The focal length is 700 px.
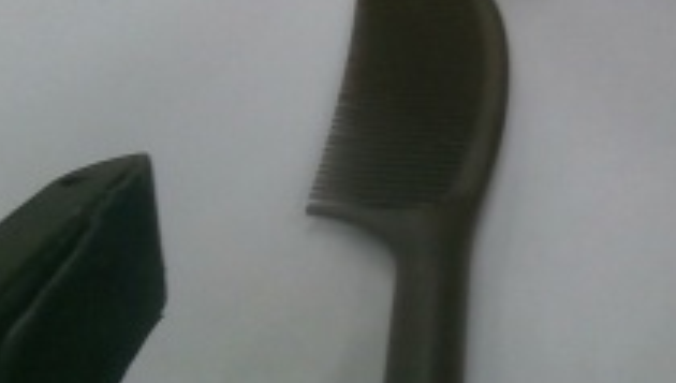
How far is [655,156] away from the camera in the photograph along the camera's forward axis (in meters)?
0.206

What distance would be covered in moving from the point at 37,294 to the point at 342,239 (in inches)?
5.05

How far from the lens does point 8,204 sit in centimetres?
20.2

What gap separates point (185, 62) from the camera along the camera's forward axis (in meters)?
0.226

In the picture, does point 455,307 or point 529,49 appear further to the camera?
point 529,49

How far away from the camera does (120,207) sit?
0.085m

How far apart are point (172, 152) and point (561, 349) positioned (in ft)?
0.399

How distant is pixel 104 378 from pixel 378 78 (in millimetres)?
147

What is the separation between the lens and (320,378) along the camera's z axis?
17.7 centimetres

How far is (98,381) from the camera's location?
82 mm

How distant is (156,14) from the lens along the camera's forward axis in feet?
0.773

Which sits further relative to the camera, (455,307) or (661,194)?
(661,194)

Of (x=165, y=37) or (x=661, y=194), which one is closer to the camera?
(x=661, y=194)

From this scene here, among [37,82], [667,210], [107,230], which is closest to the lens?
[107,230]

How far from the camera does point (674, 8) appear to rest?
0.235m

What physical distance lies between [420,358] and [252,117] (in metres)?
0.092

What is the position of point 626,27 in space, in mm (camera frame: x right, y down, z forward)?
(100, -57, 231)

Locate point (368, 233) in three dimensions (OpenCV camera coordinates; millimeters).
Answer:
(9, 11, 195)

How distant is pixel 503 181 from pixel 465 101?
2.7 cm

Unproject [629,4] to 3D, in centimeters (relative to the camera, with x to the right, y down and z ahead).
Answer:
(10.3, -6.6, 23.6)

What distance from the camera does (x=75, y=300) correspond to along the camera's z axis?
76 mm

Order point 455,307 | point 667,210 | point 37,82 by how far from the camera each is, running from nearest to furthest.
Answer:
point 455,307 → point 667,210 → point 37,82

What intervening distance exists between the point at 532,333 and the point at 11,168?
0.152 m
